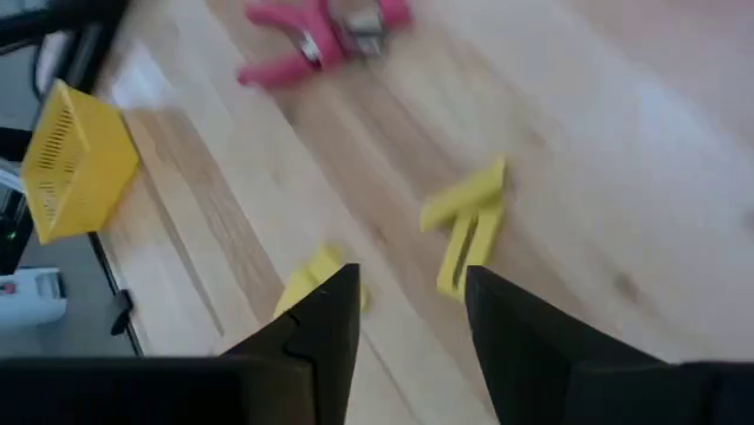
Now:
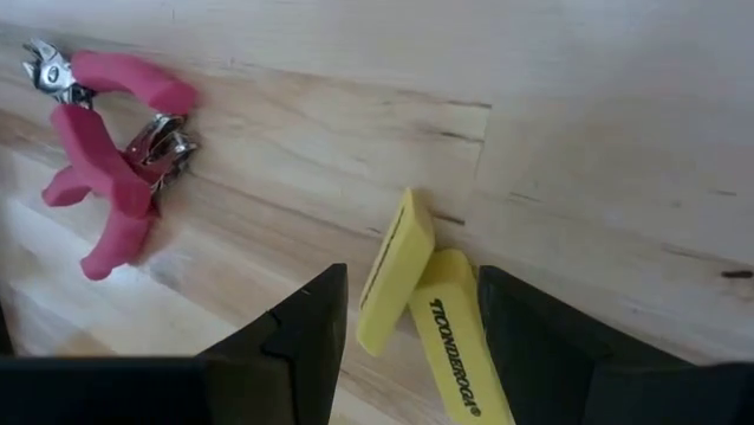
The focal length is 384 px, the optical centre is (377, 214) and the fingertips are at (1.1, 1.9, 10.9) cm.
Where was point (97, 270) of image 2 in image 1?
[243, 77]
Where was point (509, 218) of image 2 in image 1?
[542, 203]
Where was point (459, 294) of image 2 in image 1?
[493, 220]
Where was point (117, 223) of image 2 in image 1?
[293, 61]
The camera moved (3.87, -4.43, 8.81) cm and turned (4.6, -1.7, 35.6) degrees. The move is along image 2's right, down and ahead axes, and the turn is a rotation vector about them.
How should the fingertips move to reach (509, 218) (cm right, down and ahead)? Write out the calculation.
Match in image 1: (542, 203)
Lens distortion: small
Without the rotation = (542, 203) rotated by (-4.6, 1.7, -35.6) degrees = (525, 134)
Parallax in y = 134 - 218 = -84 px
Pixels from centre = 134 - 214 = -80 px
Depth = (focal length * move down - pixels from centre * move ahead) / parallax = (384 * (-4.43) - (-80) * 8.81) / (-84) = (-1701.12 - (-704.8)) / (-84) = -996.32 / (-84) = 11.9 cm
Right of the camera = (x - centre x) * depth / focal length = (509 - 377) * 11.9 / 384 = 4.1 cm
Down from the camera = (y - centre y) * depth / focal length = (218 - 214) * 11.9 / 384 = 0.1 cm
From the fingertips = (right, down, depth) - fingertips = (4.1, 0.1, 11.9) - (1.1, 1.9, 10.9) = (3.0, -1.8, 1.0) cm
Between the fingers? maybe
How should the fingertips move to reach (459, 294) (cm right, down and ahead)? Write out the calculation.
Match in image 1: (493, 220)
Lens distortion: small
Without the rotation = (493, 220) rotated by (-4.6, 1.7, -35.6) degrees = (495, 176)
Parallax in y = 176 - 294 = -118 px
Pixels from centre = 176 - 214 = -38 px
Depth = (focal length * move down - pixels from centre * move ahead) / parallax = (384 * (-4.43) - (-38) * 8.81) / (-118) = (-1701.12 - (-334.78)) / (-118) = -1366.34 / (-118) = 11.6 cm
Right of the camera = (x - centre x) * depth / focal length = (459 - 377) * 11.6 / 384 = 2.5 cm
Down from the camera = (y - centre y) * depth / focal length = (294 - 214) * 11.6 / 384 = 2.4 cm
From the fingertips = (right, down, depth) - fingertips = (2.5, 2.4, 11.6) - (1.1, 1.9, 10.9) = (1.4, 0.5, 0.7) cm
Between the fingers? yes
